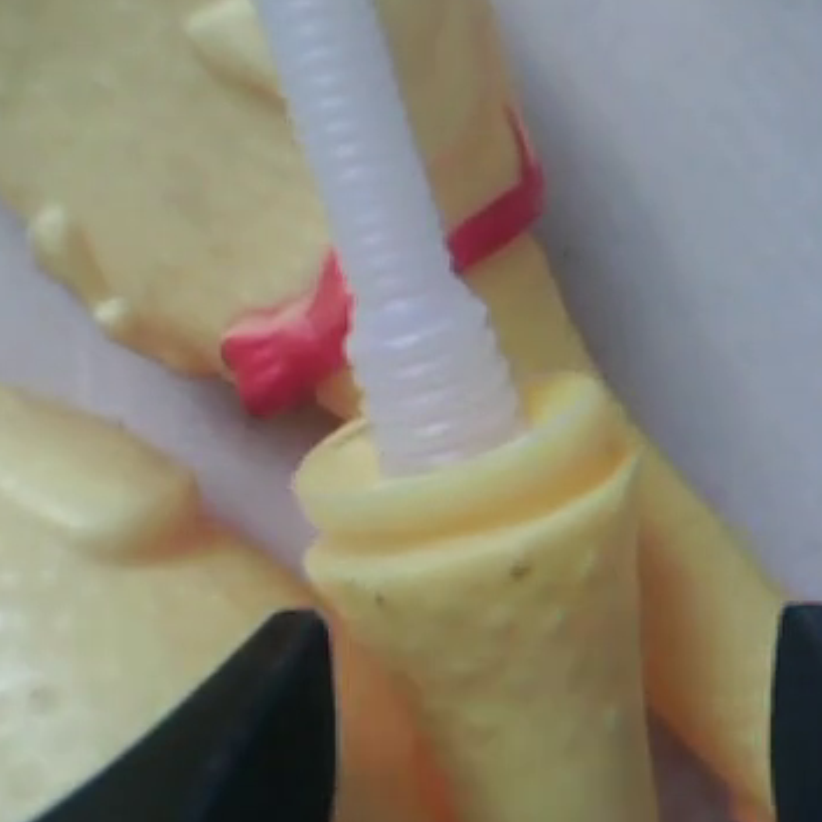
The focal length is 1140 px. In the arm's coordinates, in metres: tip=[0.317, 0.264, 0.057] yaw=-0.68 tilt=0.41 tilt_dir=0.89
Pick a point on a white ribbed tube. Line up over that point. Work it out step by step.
White ribbed tube: at (441, 399)
Going straight down, the gripper lands at: (547, 682)
Gap right in the image ≈ -0.012 m
Gap up in the image ≈ 0.030 m
Image right, in the arm's axes = (cos(yaw), sin(yaw)) = (cos(-0.68), sin(-0.68)) = (0.778, -0.629)
Image up, in the arm's axes = (-sin(yaw), cos(yaw)) = (0.629, 0.778)
Move = gap right × image right + gap up × image up = -0.012 × (0.778, -0.629) + 0.030 × (0.629, 0.778) = (0.010, 0.031) m
Goal = tip + move = (0.317, 0.264) + (0.010, 0.031) = (0.327, 0.295) m
Length of the move = √(0.010² + 0.031²) = 0.033 m
Already lined up (within 0.02 m)? 0.033 ≥ 0.02, so no
